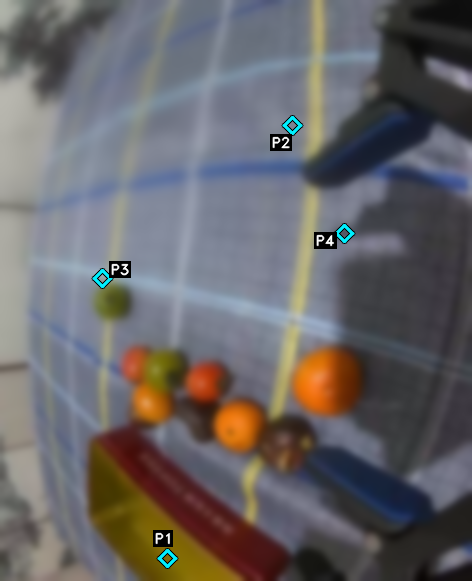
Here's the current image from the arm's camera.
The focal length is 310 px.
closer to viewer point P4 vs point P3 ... point P4
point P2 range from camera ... 203 millimeters
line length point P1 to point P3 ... 372 millimeters
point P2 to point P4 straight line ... 92 millimeters
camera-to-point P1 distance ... 275 millimeters
